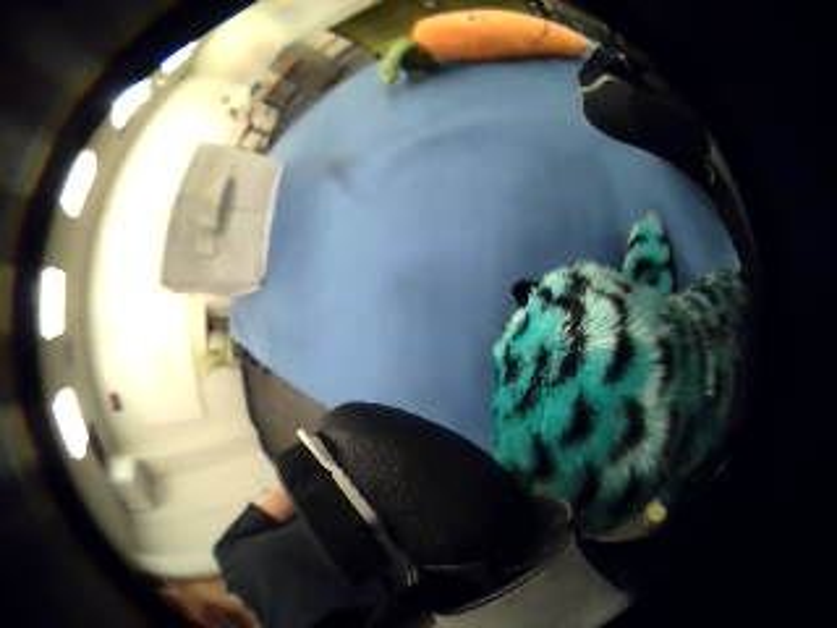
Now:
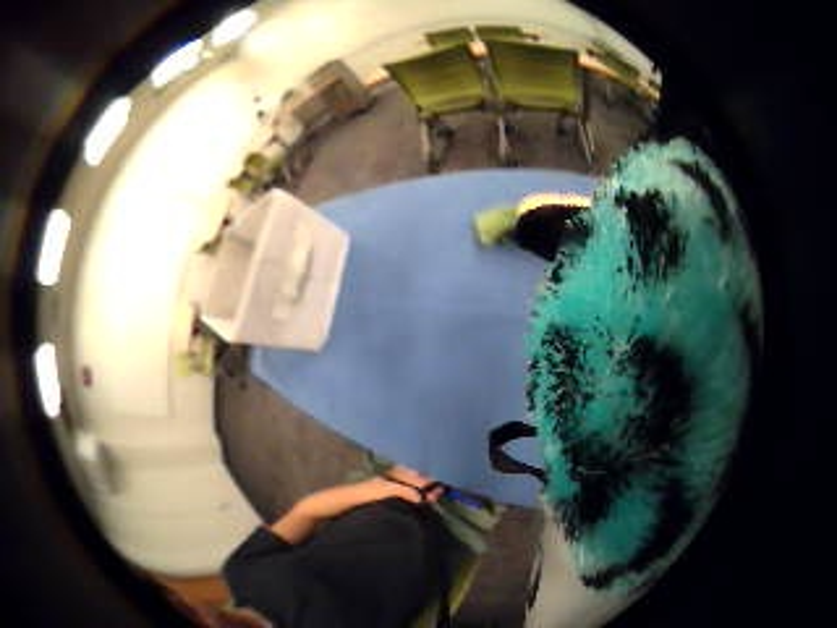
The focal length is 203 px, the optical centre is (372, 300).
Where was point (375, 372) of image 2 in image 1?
[303, 293]
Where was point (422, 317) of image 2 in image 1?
[339, 204]
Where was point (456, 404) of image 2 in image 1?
[389, 308]
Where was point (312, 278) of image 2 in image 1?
[237, 209]
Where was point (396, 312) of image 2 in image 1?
[316, 212]
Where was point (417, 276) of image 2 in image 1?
[334, 163]
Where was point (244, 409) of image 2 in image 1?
[272, 393]
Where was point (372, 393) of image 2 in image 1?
[303, 320]
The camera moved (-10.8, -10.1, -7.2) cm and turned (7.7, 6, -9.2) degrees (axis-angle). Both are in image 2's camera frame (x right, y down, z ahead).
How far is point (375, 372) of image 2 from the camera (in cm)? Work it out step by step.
In image 1: (303, 293)
Lens distortion: small
Without the rotation = (303, 293) rotated by (-7.7, -6, 9.2) degrees = (278, 307)
Parallax in x = 278 - 375 = -97 px
Pixels from centre = 278 - 372 = -94 px
Depth = (focal length * move right - pixels from centre * move ahead) / parallax = (203 * (-10.8) - (-94) * (-7.2)) / (-97) = (-2192.4 - 676.8) / (-97) = -2869.2 / (-97) = 29.6 cm
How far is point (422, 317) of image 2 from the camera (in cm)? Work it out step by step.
In image 1: (339, 204)
Lens distortion: small
Without the rotation = (339, 204) rotated by (-7.7, -6, 9.2) degrees = (332, 229)
Parallax in x = 332 - 422 = -90 px
Pixels from centre = 332 - 372 = -40 px
Depth = (focal length * move right - pixels from centre * move ahead) / parallax = (203 * (-10.8) - (-40) * (-7.2)) / (-90) = (-2192.4 - 288) / (-90) = -2480.4 / (-90) = 27.6 cm
